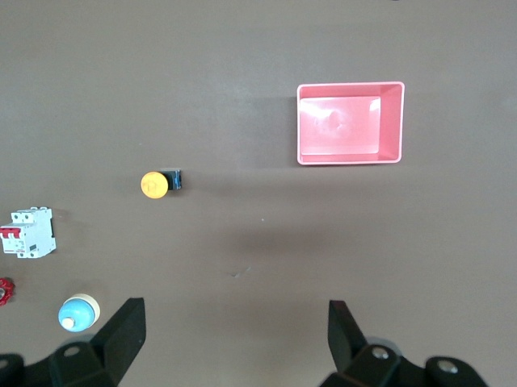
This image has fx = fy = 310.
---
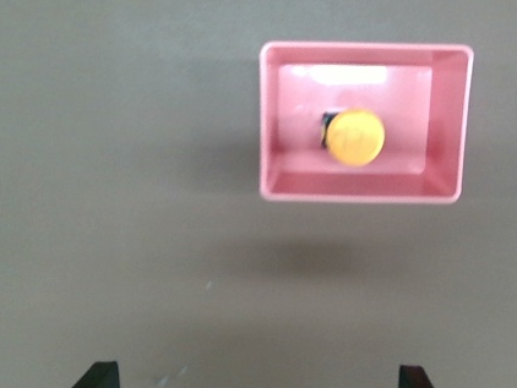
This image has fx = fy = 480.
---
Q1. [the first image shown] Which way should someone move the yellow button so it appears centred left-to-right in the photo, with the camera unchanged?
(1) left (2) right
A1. (2)

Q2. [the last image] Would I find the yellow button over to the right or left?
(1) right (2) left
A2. (1)

